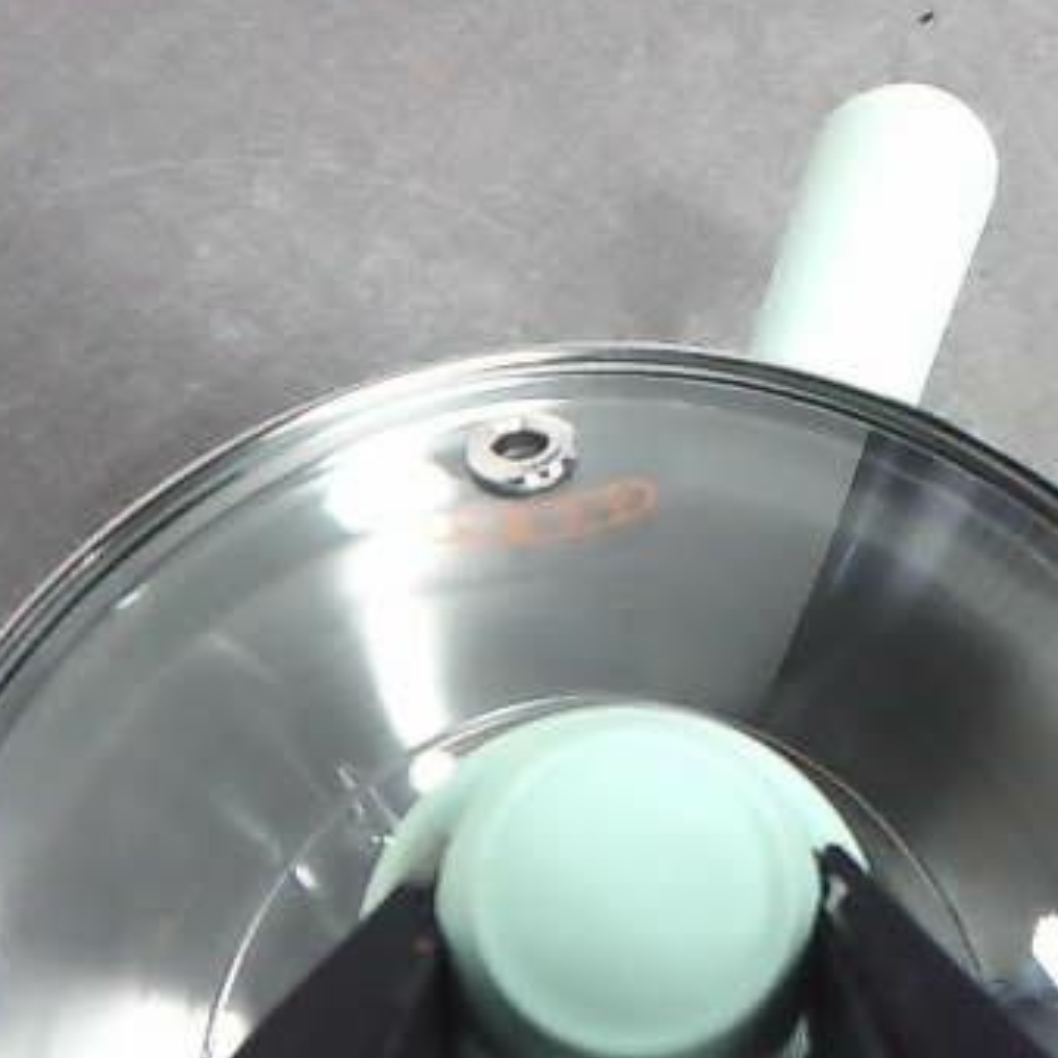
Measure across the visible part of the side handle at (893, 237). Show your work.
True span ≈ 3.0 cm
Opposite edges: (794, 206), (969, 262)
Apparent span = √((969 - 794)² + (262 - 206)²) = 184 px
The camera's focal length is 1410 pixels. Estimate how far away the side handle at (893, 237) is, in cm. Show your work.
Depth = focal length · true span / apparent span = 1410 · 3.0 / 184 = 23.0 cm
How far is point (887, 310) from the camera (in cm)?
21.7
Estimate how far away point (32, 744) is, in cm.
15.6
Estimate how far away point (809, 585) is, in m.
0.19
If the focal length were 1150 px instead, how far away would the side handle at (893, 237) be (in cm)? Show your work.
Depth = focal length · true span / apparent span = 1150 · 3.0 / 184 = 18.8 cm
